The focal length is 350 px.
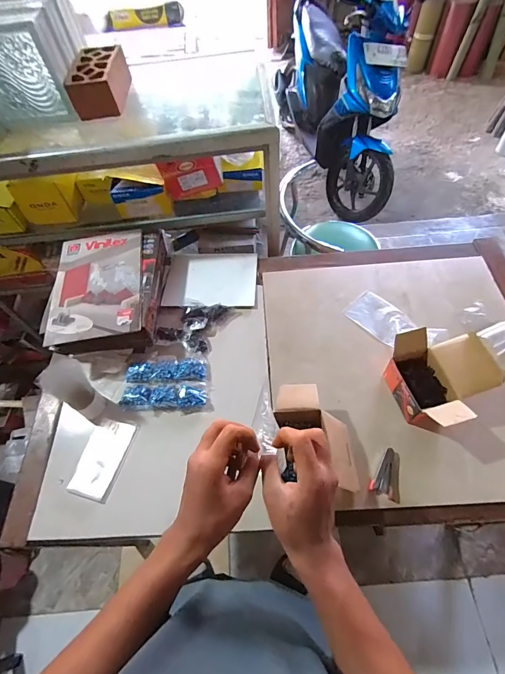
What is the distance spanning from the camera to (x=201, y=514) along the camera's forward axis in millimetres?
364

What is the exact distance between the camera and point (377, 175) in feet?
7.377

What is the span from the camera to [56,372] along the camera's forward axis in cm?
68.8

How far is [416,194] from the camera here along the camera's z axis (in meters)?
2.471

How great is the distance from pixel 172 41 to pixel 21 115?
4.799 feet

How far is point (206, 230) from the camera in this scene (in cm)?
115.5

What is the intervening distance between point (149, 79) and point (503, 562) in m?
2.488

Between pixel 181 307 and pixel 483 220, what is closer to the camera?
pixel 181 307

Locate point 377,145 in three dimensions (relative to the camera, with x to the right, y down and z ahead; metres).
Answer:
(0.769, -1.171, 2.137)

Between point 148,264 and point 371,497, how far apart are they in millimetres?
730

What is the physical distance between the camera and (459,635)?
1.149m

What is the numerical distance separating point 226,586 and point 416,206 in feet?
8.487

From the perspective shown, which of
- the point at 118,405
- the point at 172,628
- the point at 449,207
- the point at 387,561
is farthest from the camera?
the point at 449,207

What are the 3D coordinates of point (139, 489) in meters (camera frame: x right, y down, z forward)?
(-0.233, 0.317, 0.722)

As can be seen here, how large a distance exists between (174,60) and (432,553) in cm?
254.6

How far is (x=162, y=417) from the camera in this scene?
76.9 centimetres

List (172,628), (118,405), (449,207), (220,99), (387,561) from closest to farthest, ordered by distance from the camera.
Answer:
(172,628) < (118,405) < (387,561) < (220,99) < (449,207)

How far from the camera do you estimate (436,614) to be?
1201 millimetres

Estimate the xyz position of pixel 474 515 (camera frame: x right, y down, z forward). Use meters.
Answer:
(0.427, 0.344, 0.672)

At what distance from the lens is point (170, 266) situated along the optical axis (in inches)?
39.48

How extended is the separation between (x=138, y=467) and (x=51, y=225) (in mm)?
790

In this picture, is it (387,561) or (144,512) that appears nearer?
(144,512)

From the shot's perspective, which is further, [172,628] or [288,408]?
[288,408]
